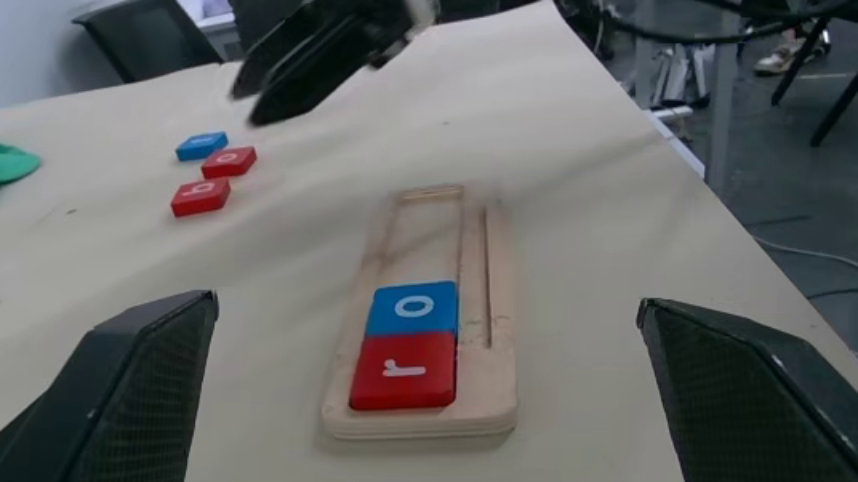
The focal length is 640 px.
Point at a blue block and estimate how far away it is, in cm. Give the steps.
Location: (404, 309)
Edge pixels: (371, 310), (457, 306)
Apparent span = √((457 − 371)² + (310 − 306)²) = 86 px
Actual span ≈ 3.0 cm
Depth = focal length × actual span / apparent span = 640 × 3.0 / 86 = 22.3 cm
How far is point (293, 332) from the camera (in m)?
0.245
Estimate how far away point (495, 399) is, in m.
0.182
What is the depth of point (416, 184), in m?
0.335
